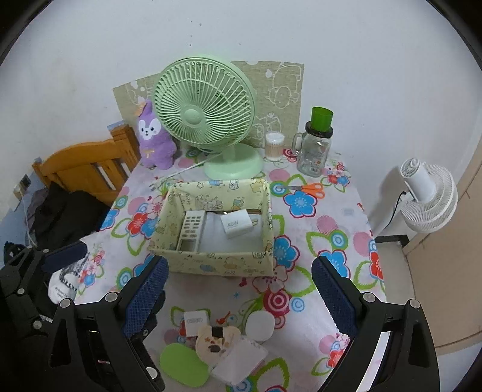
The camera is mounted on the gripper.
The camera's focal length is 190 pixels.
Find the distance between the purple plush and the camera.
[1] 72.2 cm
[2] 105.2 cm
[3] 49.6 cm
[3] 49.6 cm
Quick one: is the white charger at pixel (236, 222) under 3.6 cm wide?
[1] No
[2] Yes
[1] No
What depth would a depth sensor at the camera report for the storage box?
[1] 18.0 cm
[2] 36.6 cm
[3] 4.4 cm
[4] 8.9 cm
[2] 36.6 cm
